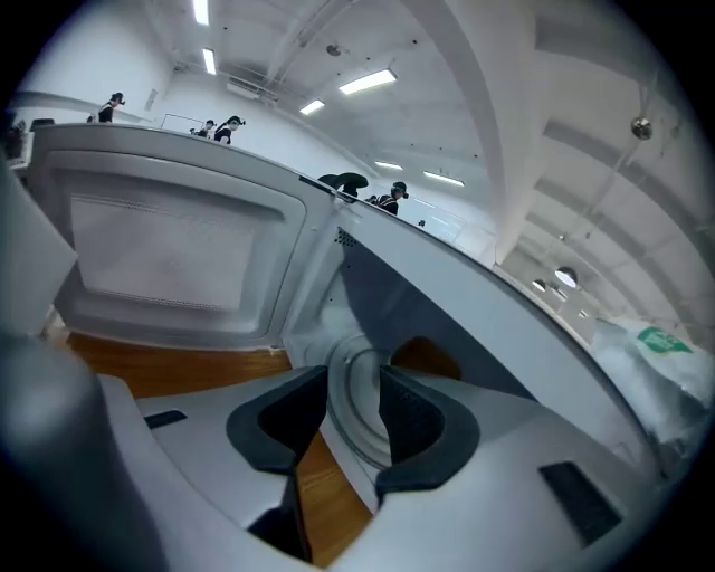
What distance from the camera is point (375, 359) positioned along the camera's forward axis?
28.8cm

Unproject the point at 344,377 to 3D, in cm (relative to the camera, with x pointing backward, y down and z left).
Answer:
(-22.8, 13.8, 1.6)

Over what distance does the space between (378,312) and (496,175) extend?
85.49 inches

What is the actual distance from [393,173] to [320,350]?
640.4cm

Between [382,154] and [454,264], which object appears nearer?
[454,264]

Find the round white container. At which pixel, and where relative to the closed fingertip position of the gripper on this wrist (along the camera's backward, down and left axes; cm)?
(353, 416), offset (-7.6, 11.6, -0.4)

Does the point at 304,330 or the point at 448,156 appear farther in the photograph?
the point at 448,156

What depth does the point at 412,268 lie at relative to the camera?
0.11m

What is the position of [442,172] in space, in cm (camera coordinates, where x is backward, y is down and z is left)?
(-389.9, -308.8, -243.4)

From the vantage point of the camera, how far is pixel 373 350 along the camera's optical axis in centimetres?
30.6

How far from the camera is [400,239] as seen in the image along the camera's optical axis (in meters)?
0.11

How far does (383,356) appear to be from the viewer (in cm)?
30.2

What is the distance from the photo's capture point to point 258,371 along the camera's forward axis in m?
0.21

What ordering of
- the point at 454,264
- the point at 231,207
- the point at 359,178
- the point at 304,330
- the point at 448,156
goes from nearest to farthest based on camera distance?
the point at 454,264, the point at 231,207, the point at 304,330, the point at 359,178, the point at 448,156

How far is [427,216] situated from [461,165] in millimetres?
1785

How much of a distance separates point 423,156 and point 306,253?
18.640 feet

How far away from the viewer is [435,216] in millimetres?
4695

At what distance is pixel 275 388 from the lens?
0.212 ft
